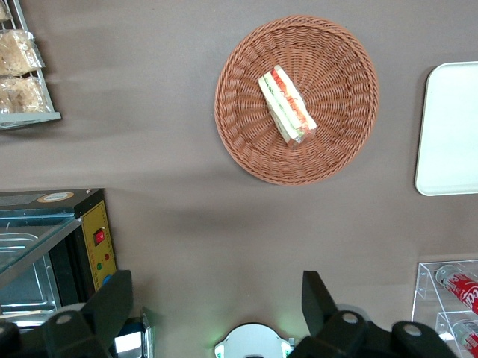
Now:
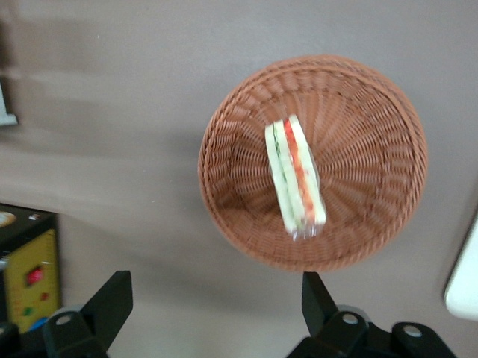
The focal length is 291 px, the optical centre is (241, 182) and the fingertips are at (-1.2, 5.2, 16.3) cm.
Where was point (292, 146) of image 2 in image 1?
[281, 85]
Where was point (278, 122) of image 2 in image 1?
[266, 73]
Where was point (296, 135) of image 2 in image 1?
[282, 77]
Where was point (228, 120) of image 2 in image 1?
[230, 78]
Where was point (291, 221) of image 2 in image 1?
[293, 132]
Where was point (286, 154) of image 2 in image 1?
[278, 91]
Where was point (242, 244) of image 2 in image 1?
[258, 171]
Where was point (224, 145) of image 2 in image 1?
[230, 99]
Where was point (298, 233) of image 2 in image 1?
[300, 139]
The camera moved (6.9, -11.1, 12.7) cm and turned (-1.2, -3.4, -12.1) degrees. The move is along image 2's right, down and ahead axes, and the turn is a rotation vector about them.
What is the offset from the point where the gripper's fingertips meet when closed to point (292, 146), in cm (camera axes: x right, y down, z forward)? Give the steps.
Same point in image 1: (281, 85)
Lens distortion: small
With the camera's turn undone = (281, 85) rotated by (1.2, 3.4, 12.1) degrees = (320, 90)
Disparity in y = 90 - 146 = -56 px
Pixels from centre = 90 - 182 = -92 px
Depth = (focal length × move down - pixels from centre × move ahead) / disparity = (291 × (-11.1) - (-92) × 12.7) / (-56) = (-3230.1 - (-1168.4)) / (-56) = -2061.7 / (-56) = 36.8 cm
Right of the camera = (x - centre x) × depth / focal length = (292 - 241) × 36.8 / 291 = 6.4 cm
Down from the camera = (y - centre y) × depth / focal length = (146 - 182) × 36.8 / 291 = -4.6 cm
From the fingertips = (right, down, depth) - fingertips = (6.4, -4.6, 36.8) - (-1.2, 5.2, 16.3) = (7.6, -9.8, 20.5) cm
If I closed now, would that point be between the fingertips? no
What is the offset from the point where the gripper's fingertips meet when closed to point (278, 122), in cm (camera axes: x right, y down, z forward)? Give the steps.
Same point in image 1: (266, 73)
Lens distortion: small
With the camera's turn undone = (266, 73) rotated by (1.2, 3.4, 12.1) degrees = (307, 75)
Disparity in y = 75 - 122 = -47 px
Pixels from centre = 75 - 182 = -107 px
Depth = (focal length × move down - pixels from centre × move ahead) / disparity = (291 × (-11.1) - (-107) × 12.7) / (-47) = (-3230.1 - (-1358.9)) / (-47) = -1871.2 / (-47) = 39.8 cm
Right of the camera = (x - centre x) × depth / focal length = (278 - 241) × 39.8 / 291 = 5.1 cm
Down from the camera = (y - centre y) × depth / focal length = (122 - 182) × 39.8 / 291 = -8.2 cm
From the fingertips = (right, down, depth) - fingertips = (5.1, -8.2, 39.8) - (-1.2, 5.2, 16.3) = (6.3, -13.4, 23.5) cm
If I closed now, would that point be between the fingertips? no
